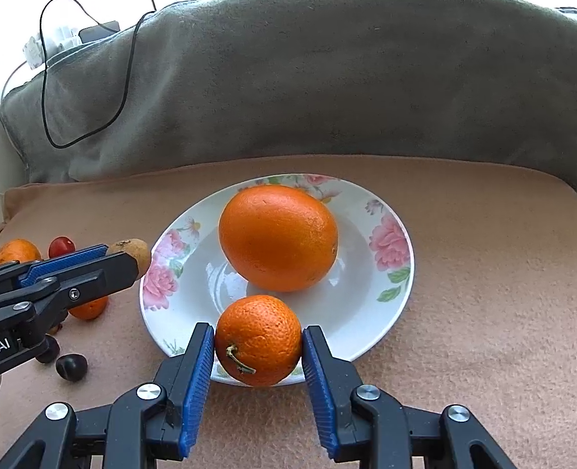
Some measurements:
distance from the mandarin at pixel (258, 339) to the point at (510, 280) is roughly 7.4in
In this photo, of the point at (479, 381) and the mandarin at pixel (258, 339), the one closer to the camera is the mandarin at pixel (258, 339).
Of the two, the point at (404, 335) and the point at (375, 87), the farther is the point at (375, 87).
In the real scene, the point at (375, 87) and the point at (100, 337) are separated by 12.0in, point to point.
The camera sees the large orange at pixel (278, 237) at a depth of 6.6in.
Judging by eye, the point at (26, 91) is 11.9in from the camera.
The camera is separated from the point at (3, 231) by 14.0in.
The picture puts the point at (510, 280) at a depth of 7.1in.
